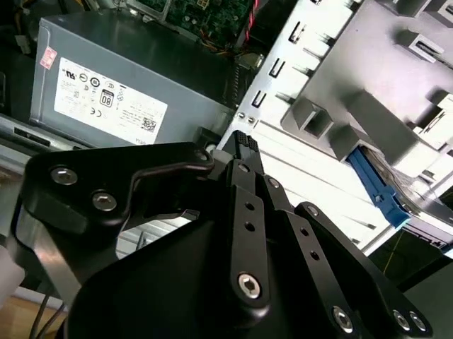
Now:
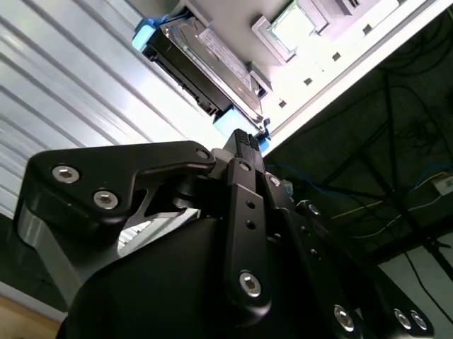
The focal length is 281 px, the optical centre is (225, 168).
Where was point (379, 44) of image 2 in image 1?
out of view
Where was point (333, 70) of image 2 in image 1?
out of view
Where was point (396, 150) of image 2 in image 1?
out of view
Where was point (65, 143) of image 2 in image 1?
hidden
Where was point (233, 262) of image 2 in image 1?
on the gripper
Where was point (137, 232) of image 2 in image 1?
hidden
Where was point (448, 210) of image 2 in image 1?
out of view
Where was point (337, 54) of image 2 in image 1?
out of view
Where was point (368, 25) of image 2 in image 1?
out of view
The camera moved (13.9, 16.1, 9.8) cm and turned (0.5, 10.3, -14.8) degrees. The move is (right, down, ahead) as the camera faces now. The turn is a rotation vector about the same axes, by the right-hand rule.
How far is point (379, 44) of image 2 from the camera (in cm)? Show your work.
In image 1: out of view, so can't triangulate
Depth ≈ 31.2 cm
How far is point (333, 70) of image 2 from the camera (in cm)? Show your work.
In image 1: out of view, so can't triangulate
Depth ≈ 32.6 cm
